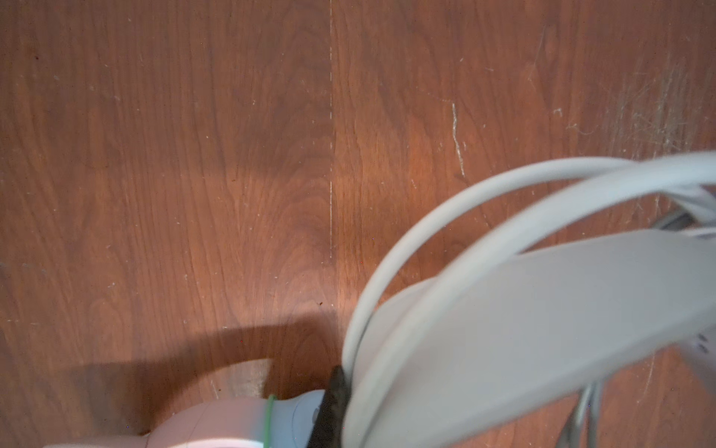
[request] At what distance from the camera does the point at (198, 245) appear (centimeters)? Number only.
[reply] 17.2
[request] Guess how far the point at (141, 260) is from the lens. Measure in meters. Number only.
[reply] 0.166
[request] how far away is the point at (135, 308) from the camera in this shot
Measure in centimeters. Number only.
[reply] 16.9
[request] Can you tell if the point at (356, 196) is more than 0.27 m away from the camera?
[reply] No
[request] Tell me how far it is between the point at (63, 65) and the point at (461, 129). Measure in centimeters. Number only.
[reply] 25.9
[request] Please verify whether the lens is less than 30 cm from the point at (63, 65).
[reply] Yes
